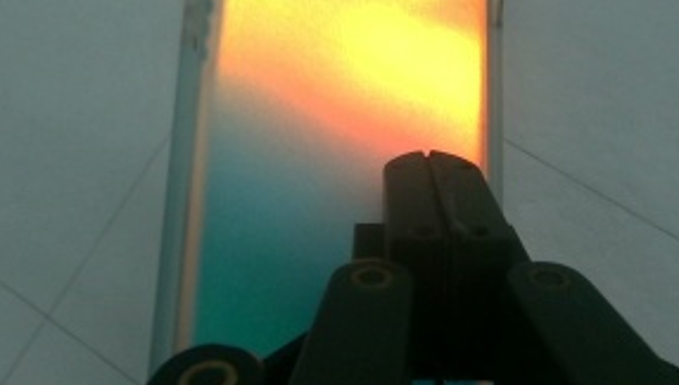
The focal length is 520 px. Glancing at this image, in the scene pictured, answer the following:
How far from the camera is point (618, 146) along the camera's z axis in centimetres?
11.4

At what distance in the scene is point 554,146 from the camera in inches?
4.56

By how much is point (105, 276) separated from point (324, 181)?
58mm

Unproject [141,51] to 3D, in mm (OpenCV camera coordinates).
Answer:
(-50, -36, 134)

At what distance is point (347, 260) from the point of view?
0.120m

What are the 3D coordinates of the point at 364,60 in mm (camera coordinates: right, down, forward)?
(6, -32, 125)

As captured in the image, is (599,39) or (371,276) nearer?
(371,276)

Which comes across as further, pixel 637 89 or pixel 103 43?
pixel 103 43

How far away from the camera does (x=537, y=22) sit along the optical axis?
0.392ft

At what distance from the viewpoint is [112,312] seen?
12.8 centimetres

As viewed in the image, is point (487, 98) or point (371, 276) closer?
point (371, 276)

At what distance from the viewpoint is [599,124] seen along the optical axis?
0.115 meters

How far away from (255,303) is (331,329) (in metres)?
0.065

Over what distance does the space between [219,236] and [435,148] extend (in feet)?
0.181

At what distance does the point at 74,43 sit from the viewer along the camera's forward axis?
138 millimetres

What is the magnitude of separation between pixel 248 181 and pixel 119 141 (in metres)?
0.035

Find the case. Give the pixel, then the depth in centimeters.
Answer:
(338, 124), 12.4 centimeters

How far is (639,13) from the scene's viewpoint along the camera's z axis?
0.116 m
